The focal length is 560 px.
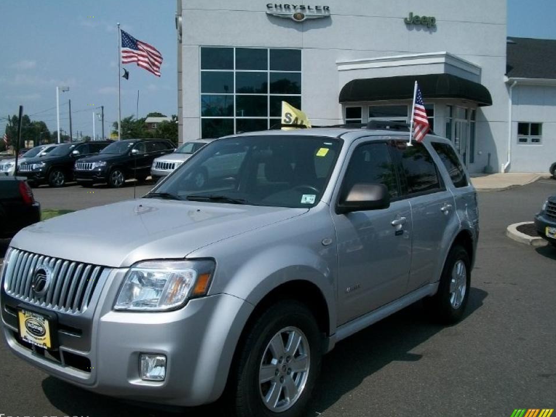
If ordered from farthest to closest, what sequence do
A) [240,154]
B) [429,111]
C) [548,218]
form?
[429,111] > [548,218] > [240,154]

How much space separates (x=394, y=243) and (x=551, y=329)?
220 cm

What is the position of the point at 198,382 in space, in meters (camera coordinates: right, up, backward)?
(-0.41, -0.90, -2.89)

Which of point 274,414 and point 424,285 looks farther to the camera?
point 424,285

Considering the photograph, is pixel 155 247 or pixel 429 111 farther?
pixel 429 111

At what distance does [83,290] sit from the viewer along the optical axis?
9.88ft

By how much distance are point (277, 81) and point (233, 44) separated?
8.49 ft

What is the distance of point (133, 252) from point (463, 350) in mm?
3234

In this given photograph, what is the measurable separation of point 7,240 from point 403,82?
742 inches

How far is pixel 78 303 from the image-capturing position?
118 inches

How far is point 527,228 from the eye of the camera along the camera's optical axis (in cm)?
1106

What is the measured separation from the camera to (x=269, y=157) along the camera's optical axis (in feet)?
14.7

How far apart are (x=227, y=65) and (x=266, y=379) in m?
23.7

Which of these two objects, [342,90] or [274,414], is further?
[342,90]

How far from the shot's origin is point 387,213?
4.41 meters

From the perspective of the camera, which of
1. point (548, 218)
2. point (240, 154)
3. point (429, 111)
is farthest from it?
point (429, 111)

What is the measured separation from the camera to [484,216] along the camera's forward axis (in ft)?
45.1

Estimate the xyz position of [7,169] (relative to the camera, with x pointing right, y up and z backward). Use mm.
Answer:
(-10664, 1545, -21996)

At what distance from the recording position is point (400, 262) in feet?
14.9

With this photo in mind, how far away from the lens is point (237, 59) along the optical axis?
25656 millimetres

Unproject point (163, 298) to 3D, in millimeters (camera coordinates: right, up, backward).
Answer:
(-593, -467, -2901)

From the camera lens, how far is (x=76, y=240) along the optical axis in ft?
10.6

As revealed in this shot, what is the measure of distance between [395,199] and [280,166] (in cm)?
104
